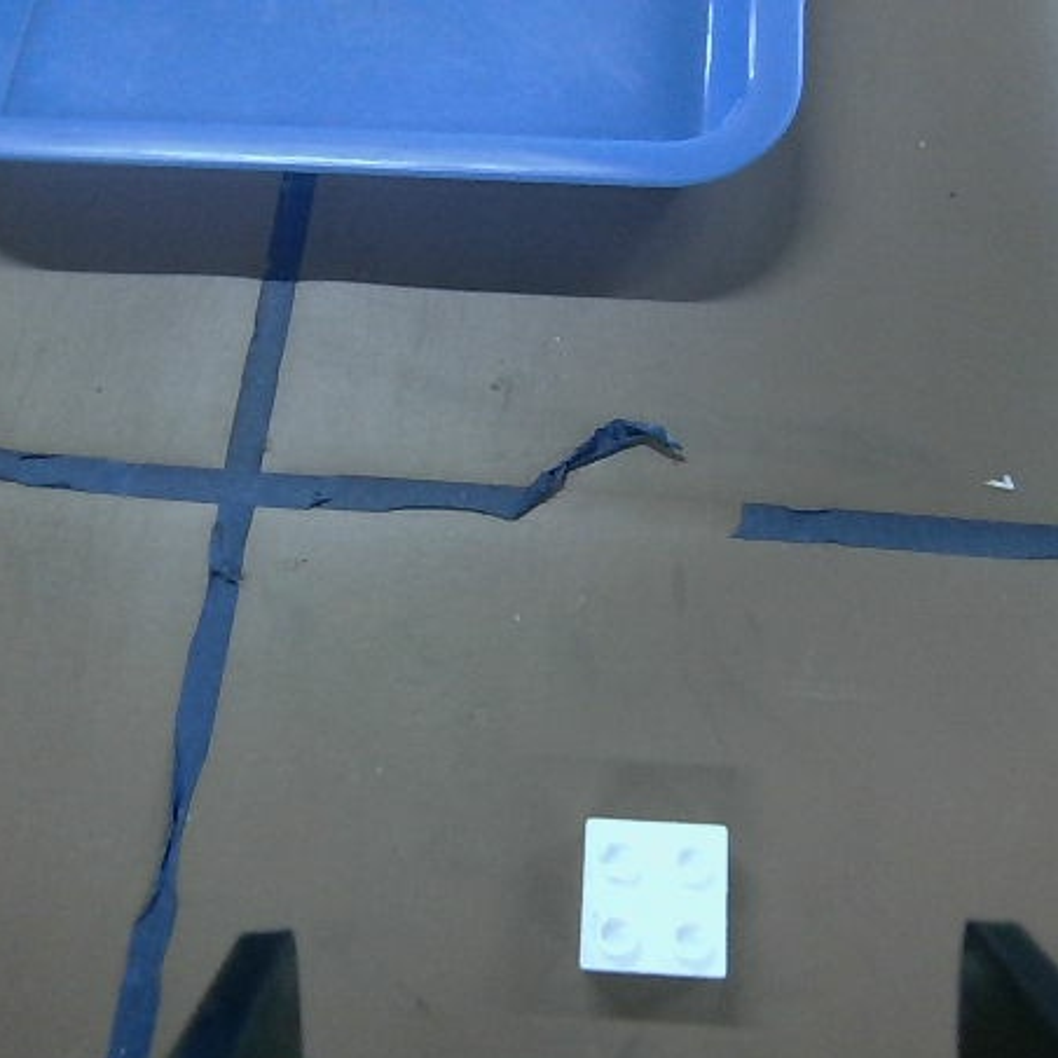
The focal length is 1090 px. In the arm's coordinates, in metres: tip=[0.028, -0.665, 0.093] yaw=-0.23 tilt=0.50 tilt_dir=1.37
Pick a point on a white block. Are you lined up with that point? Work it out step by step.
White block: at (656, 888)
Where the gripper would land: (610, 971)
Offset right in the image ≈ 0.011 m
Offset up in the image ≈ 0.017 m
Image right, in the arm's axes = (cos(yaw), sin(yaw)) = (cos(-0.23), sin(-0.23)) = (0.974, -0.228)
Image up, in the arm's axes = (-sin(yaw), cos(yaw)) = (0.228, 0.974)
Move = offset right × image right + offset up × image up = 0.011 × (0.974, -0.228) + 0.017 × (0.228, 0.974) = (0.015, 0.014) m
New position = tip + move = (0.028, -0.665) + (0.015, 0.014) = (0.043, -0.651) m
Distance to move = √(0.015² + 0.014²) = 0.021 m
Lined up (within 0.02 m)? 0.021 ≥ 0.02, so no
